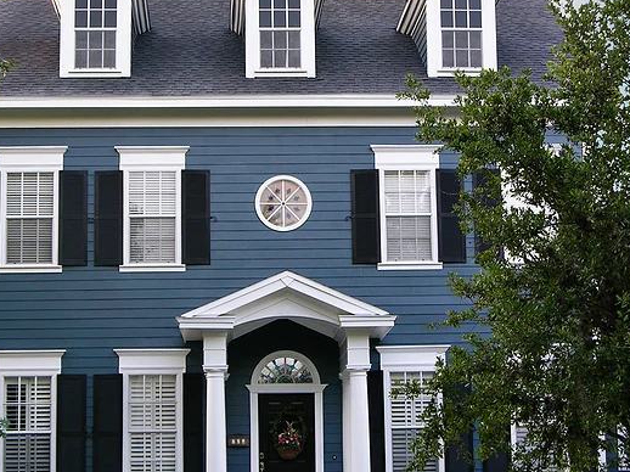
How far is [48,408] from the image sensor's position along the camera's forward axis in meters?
15.0

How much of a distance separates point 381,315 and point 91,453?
4.62 metres

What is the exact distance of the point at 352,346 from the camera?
47.4 ft

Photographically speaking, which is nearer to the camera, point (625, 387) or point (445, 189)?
point (625, 387)

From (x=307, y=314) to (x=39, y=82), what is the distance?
5571 mm

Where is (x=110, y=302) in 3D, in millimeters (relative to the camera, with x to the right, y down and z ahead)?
(-3023, 978, 15324)

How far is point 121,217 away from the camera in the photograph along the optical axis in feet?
50.9

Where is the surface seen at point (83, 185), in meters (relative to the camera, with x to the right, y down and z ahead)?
(-3.46, -0.75, 15.53)

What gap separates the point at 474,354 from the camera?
925 cm

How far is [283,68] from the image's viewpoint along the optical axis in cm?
1651

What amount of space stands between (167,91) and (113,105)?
0.88m

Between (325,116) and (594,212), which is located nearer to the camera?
(594,212)

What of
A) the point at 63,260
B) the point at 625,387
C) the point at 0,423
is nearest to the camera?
the point at 625,387

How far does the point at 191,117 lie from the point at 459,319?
304 inches

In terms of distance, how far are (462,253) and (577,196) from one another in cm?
745

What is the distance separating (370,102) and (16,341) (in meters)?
6.30

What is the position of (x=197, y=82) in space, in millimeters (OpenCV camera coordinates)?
(-1819, -2382, 16191)

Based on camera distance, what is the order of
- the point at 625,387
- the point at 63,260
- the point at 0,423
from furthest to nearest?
the point at 63,260 → the point at 0,423 → the point at 625,387

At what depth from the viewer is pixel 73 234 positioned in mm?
15417

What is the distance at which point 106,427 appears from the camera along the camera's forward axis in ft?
48.8

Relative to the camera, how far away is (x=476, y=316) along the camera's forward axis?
9.24 m

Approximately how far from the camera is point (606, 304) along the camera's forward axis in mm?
8657

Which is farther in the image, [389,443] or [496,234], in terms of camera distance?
[389,443]
